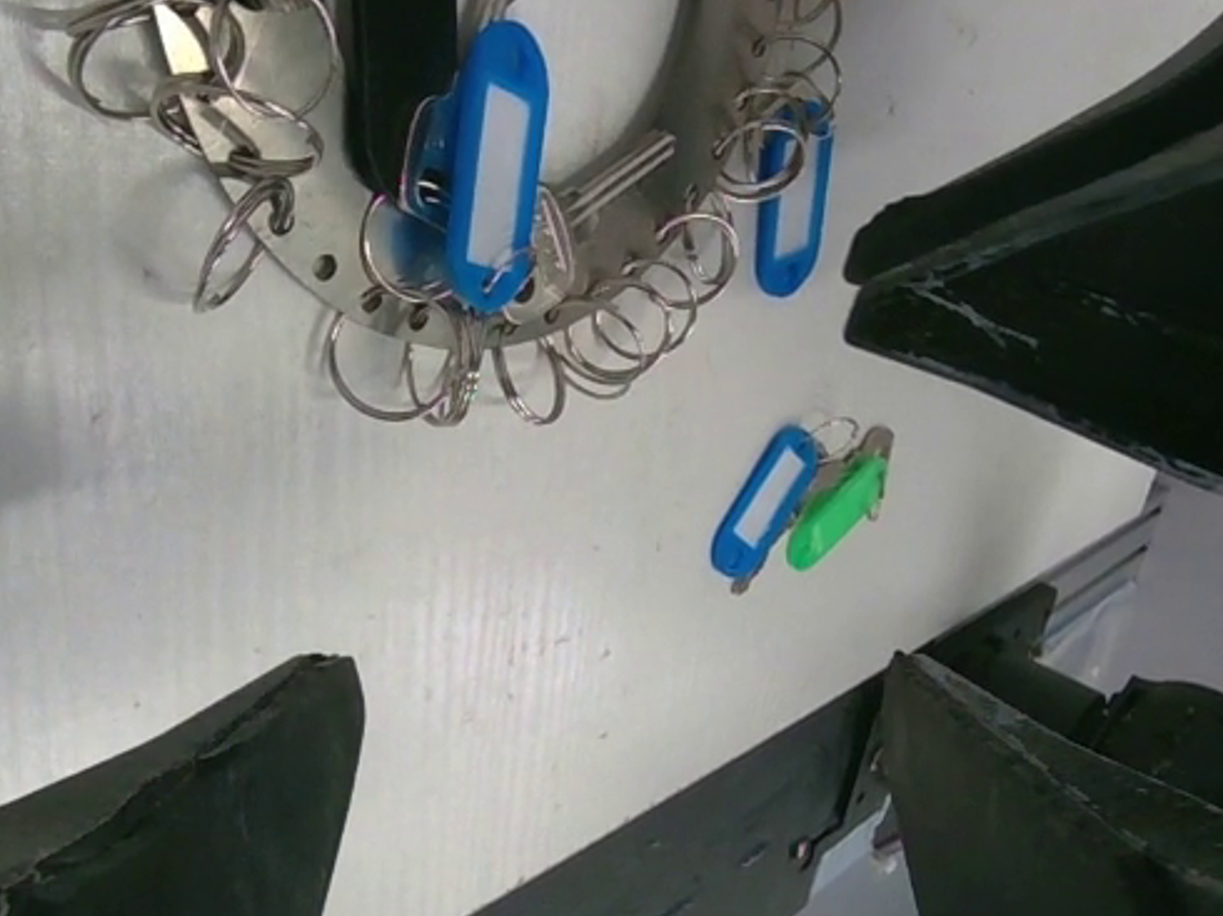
1. Switching sharp focus from the blue tag @ (x=505, y=88) to the green tag @ (x=849, y=500), should the focus distance move nearer or farther?
a: nearer
b: farther
b
2. To pass between the blue tag @ (x=505, y=88) and the green tag @ (x=849, y=500) without going around either, which side of the blue tag @ (x=505, y=88) should the fingers skim past, right or left?
a: left
b: right
b
3. With 12 o'clock as straight ahead, which is closer to the direction of the green tag @ (x=849, y=500) for a viewer in front of the camera looking back at it: 3 o'clock or 9 o'clock?
a: 3 o'clock
b: 9 o'clock
b
